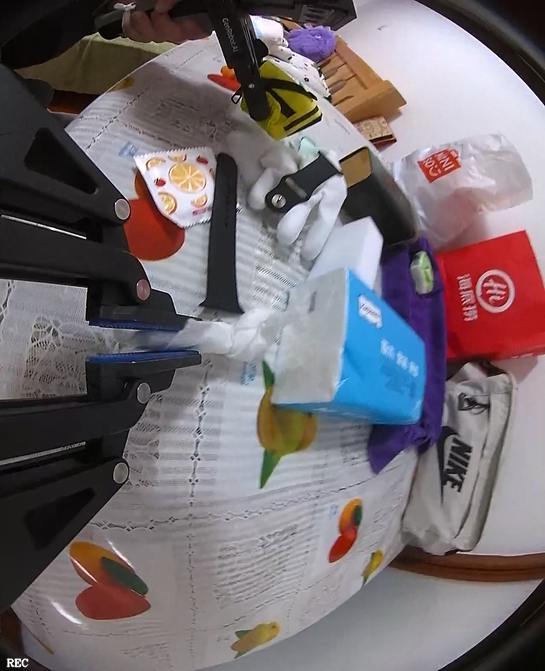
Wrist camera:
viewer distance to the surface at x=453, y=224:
39.0 cm.
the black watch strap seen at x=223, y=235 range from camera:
16.3 cm.
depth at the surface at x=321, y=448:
20.3 cm.
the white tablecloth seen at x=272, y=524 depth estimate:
16.1 cm.
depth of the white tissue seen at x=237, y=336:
14.0 cm.
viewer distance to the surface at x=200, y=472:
13.5 cm.
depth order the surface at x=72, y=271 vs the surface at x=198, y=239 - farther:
The surface at x=198, y=239.
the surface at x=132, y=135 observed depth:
12.4 cm.
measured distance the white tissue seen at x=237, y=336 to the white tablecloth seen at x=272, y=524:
14.6 cm.
